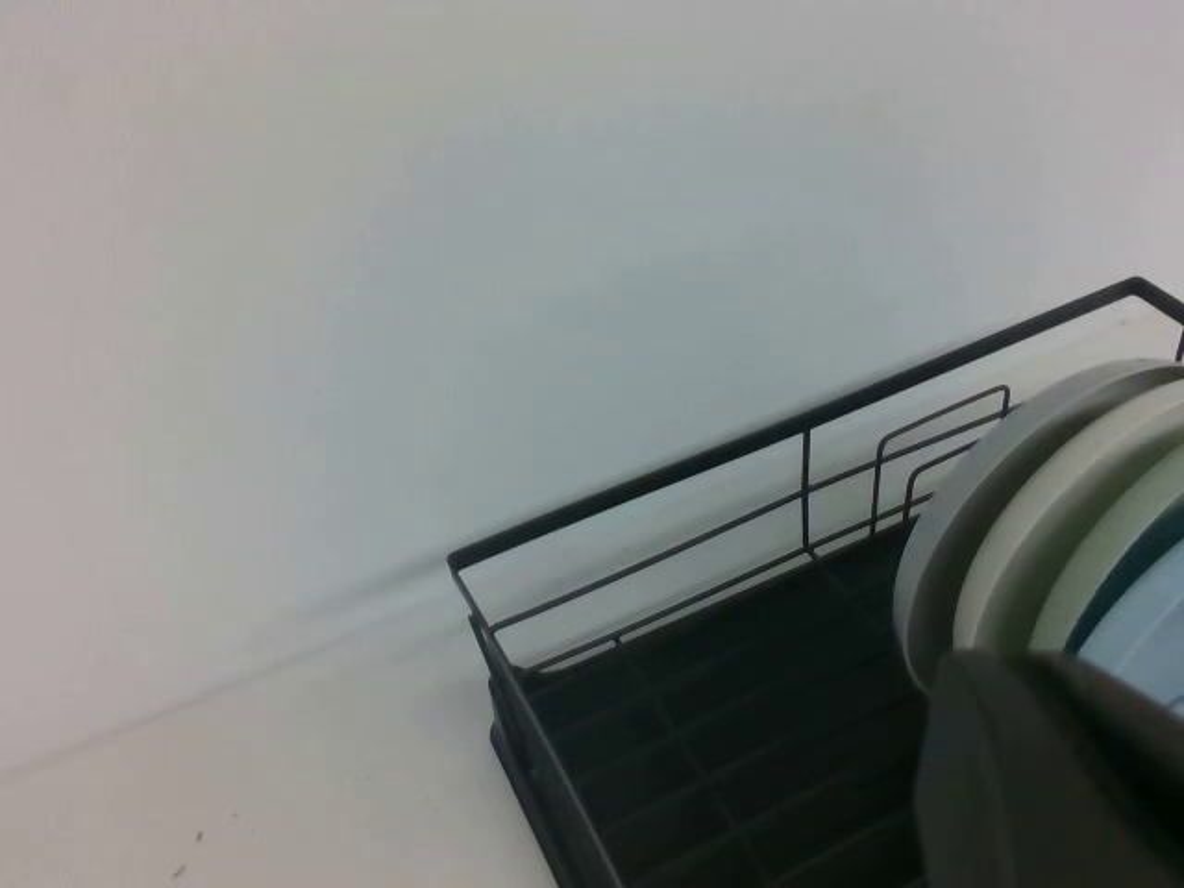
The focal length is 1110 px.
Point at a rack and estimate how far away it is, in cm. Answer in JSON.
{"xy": [726, 739], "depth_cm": 55.4}
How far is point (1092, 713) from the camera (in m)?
0.10
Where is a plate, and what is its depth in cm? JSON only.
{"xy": [981, 485], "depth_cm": 43.8}
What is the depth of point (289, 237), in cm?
48.4
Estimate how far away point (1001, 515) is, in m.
0.44
